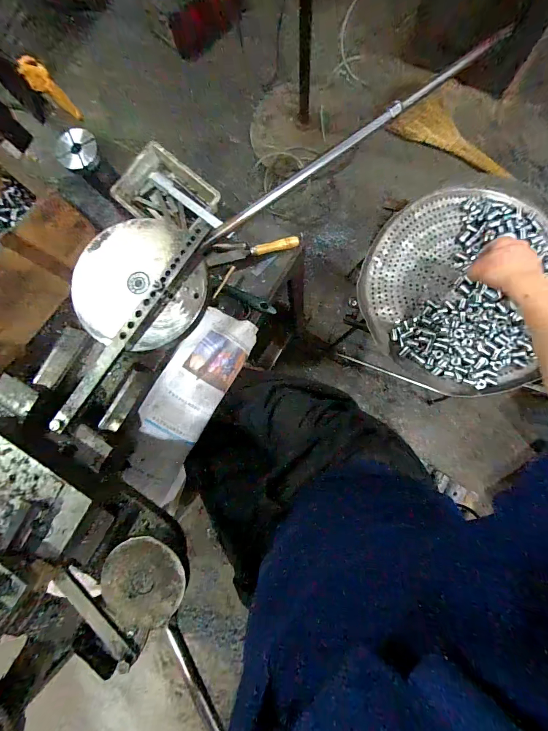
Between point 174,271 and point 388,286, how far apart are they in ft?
1.307

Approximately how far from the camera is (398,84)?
57.44 inches

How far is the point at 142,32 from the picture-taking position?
1.169 metres

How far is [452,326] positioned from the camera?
0.579 meters

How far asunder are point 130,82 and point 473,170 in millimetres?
1399

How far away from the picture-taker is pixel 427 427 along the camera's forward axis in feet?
4.008

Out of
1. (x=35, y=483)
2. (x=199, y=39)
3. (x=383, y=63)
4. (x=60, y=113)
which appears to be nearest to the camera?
(x=35, y=483)

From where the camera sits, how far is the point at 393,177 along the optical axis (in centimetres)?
141.7

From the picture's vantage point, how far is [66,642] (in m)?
0.583

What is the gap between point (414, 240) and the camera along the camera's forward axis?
24.18 inches

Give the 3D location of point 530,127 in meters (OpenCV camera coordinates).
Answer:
(1.053, -0.975, 1.322)

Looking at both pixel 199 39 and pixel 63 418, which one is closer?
pixel 63 418

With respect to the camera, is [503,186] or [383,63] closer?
[503,186]

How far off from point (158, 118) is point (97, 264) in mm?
1267

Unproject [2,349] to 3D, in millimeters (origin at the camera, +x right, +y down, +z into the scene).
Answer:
(-470, -28, 558)

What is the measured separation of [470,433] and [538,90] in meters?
1.360

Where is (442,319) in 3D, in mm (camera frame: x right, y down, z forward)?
(303, -83, 580)

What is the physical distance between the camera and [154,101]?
129.2cm

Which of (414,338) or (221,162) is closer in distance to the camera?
(414,338)

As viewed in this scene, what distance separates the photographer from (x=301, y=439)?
0.570 meters

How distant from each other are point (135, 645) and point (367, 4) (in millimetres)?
2066

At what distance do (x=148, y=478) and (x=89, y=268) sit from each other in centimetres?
35.0

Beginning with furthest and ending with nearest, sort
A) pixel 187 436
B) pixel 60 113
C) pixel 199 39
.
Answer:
pixel 199 39
pixel 60 113
pixel 187 436
